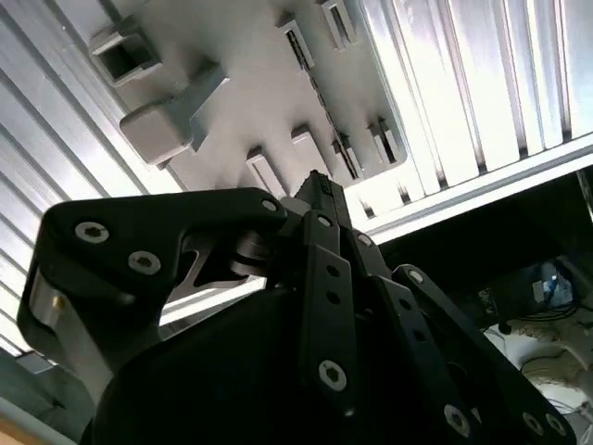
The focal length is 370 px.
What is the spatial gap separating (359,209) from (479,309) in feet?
3.10

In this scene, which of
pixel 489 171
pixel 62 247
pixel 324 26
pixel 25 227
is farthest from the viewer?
pixel 25 227

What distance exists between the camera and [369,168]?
0.35m

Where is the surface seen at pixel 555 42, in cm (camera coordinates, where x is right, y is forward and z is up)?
(21.4, 29.9, 14.6)

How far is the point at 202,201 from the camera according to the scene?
102 millimetres

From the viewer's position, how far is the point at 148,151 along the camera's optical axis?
19.9cm

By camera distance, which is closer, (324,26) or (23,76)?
(324,26)

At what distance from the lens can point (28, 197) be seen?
38.0 cm

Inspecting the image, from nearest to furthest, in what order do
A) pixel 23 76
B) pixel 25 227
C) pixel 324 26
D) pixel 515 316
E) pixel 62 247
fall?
pixel 62 247 < pixel 324 26 < pixel 23 76 < pixel 25 227 < pixel 515 316

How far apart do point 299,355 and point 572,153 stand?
402 mm

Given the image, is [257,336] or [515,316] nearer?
[257,336]

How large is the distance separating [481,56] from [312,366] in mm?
328

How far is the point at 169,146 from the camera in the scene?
19.7 centimetres

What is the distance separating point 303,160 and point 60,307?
0.28 metres

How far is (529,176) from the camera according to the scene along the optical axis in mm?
366

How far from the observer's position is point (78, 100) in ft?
1.07

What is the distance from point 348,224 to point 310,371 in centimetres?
7.8

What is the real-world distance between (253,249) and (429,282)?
0.197ft

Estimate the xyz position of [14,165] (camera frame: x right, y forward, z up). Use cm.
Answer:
(-27.9, 36.0, 5.4)

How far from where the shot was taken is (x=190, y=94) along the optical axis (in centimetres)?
23.7

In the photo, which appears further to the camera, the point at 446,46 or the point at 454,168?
the point at 454,168

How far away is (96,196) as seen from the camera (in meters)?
0.38

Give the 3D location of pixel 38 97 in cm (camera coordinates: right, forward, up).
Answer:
(-23.0, 32.5, 10.9)
